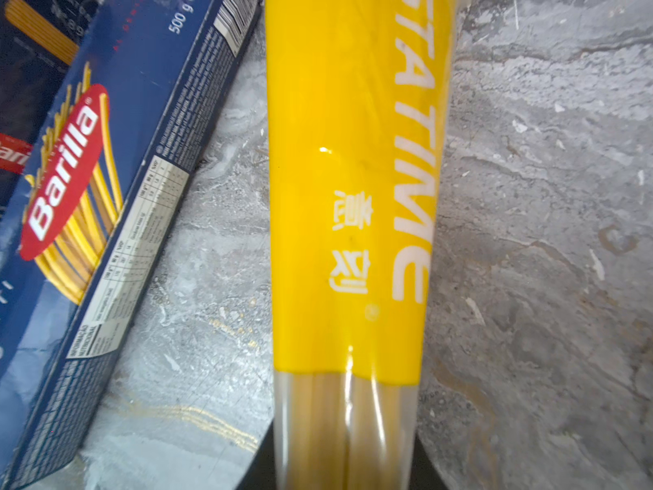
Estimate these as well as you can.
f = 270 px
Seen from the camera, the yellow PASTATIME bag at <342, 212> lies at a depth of 7.4cm.
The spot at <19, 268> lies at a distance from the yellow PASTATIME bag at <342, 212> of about 15.9cm.
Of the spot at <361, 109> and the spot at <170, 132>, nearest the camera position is the spot at <361, 109>.
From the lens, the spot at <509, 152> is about 13.1cm away.
